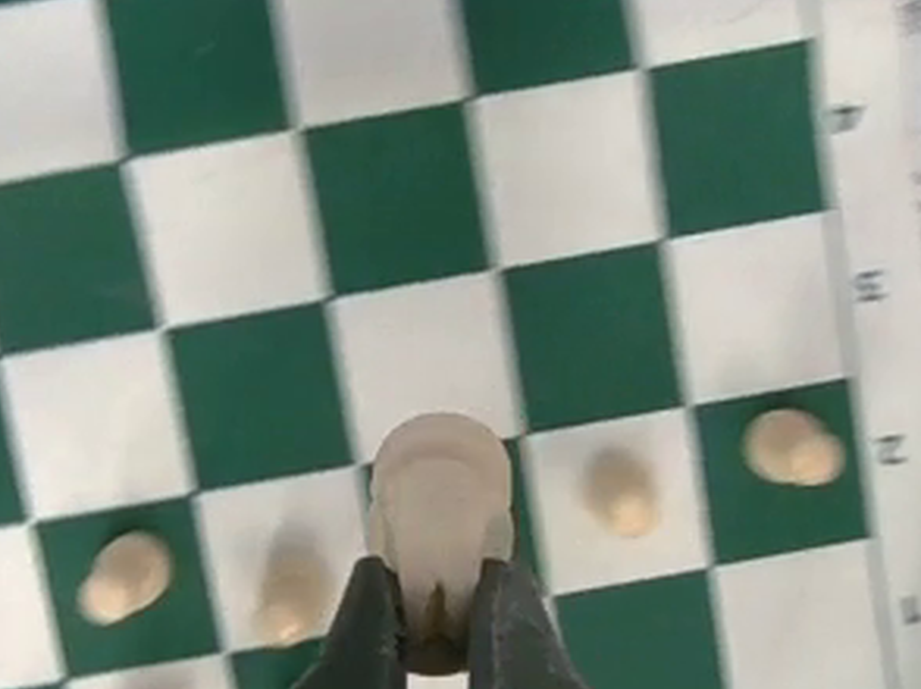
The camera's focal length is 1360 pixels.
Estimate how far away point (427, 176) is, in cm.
29.2
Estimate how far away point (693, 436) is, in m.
0.301
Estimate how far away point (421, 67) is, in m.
0.289
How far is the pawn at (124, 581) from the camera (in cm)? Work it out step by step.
Actual span ≈ 2.3 cm
Edge pixels: (86, 619), (162, 544)
Apparent span = √((162 - 86)² + (619 - 544)²) = 107 px
Depth = focal length · actual span / apparent span = 1360 · 2.3 / 107 = 29.2 cm
